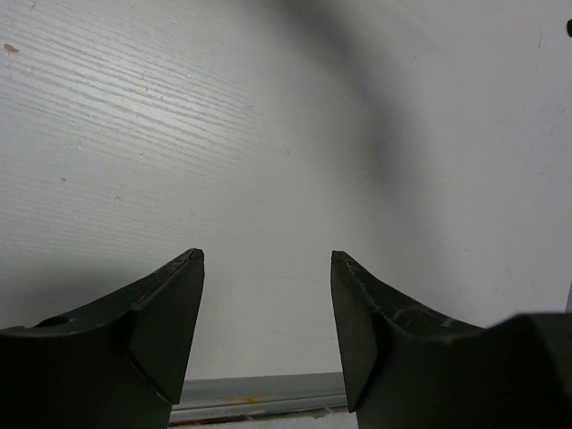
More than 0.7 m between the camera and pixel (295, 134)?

No.

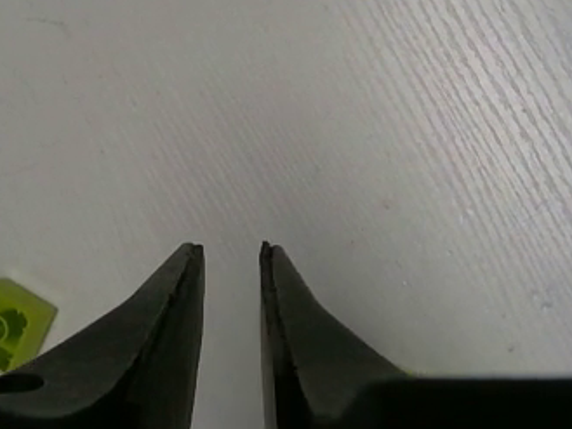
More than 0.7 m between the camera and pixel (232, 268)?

No.

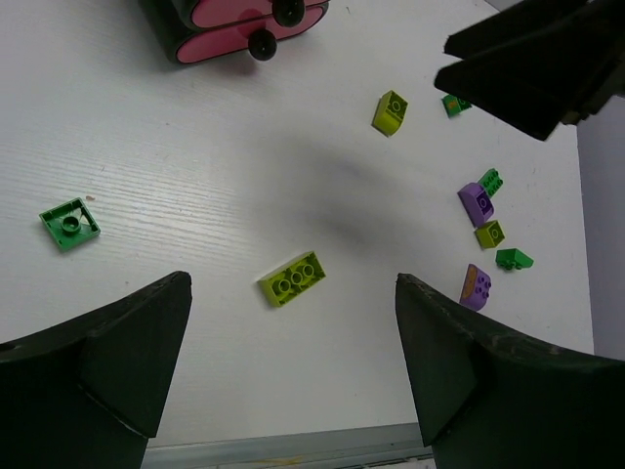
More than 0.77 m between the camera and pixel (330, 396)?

No.

